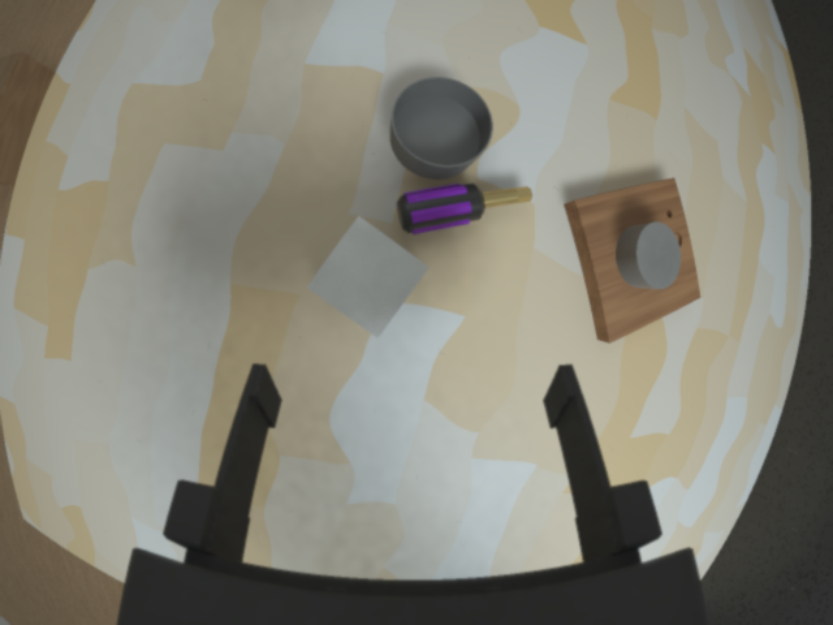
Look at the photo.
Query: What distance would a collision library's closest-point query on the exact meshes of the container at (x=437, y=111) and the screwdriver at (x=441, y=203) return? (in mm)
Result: Approx. 6 millimeters.
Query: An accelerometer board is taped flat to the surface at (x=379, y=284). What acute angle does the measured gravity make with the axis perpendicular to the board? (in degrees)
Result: Approx. 0 degrees.
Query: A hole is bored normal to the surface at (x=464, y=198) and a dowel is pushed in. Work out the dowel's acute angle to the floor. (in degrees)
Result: Approx. 82 degrees.
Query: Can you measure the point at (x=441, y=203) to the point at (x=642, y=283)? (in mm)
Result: Approx. 137 millimeters.
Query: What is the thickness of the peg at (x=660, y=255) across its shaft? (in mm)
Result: Approx. 43 millimeters.
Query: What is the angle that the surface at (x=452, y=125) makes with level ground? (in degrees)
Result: Approx. 0 degrees.
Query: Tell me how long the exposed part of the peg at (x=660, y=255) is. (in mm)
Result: Approx. 22 millimeters.
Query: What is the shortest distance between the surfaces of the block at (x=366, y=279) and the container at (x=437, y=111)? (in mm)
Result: Approx. 45 millimeters.
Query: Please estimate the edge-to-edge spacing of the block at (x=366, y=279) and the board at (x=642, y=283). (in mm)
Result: Approx. 108 millimeters.
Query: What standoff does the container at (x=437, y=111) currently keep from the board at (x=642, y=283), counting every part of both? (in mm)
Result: Approx. 67 millimeters.
